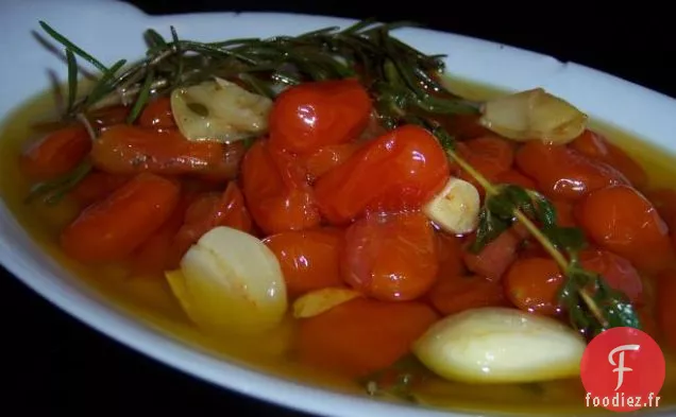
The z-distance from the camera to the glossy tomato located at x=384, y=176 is 9.7in.
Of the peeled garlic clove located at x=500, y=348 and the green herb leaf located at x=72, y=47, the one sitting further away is the green herb leaf.
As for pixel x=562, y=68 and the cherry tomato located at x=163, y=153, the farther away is pixel x=562, y=68.
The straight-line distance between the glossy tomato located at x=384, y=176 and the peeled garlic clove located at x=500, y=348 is 1.6in.
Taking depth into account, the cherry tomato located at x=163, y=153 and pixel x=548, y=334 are 3.5in apart.
